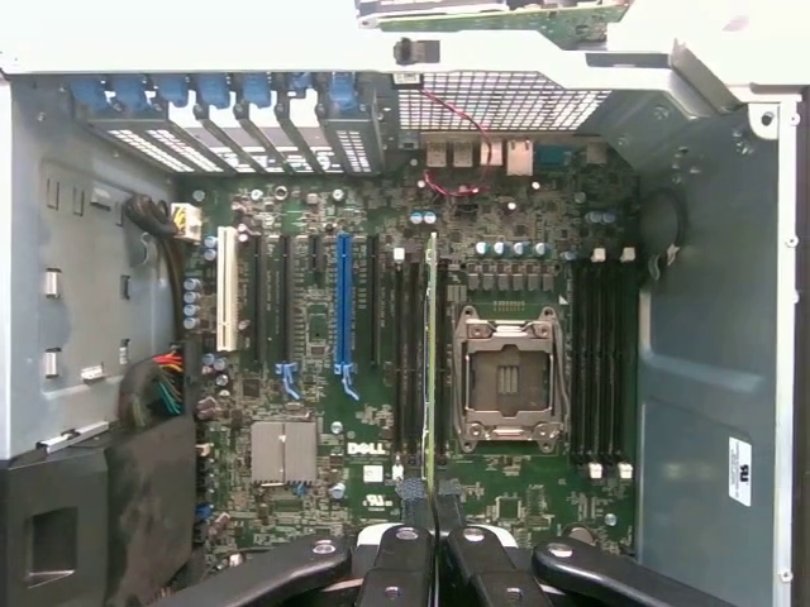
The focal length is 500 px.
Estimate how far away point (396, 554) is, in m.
0.10
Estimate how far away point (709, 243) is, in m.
0.27
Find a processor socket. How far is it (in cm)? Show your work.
Location: (508, 372)
Edge pixels: (509, 321), (509, 440)
Span in the image = 440 − 321 = 119 px
Physical span ≈ 8.3 cm
Distance from the camera = focal length × physical span / span in the image = 500 × 8.3 / 119 = 34.9 cm
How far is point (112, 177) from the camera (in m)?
0.28
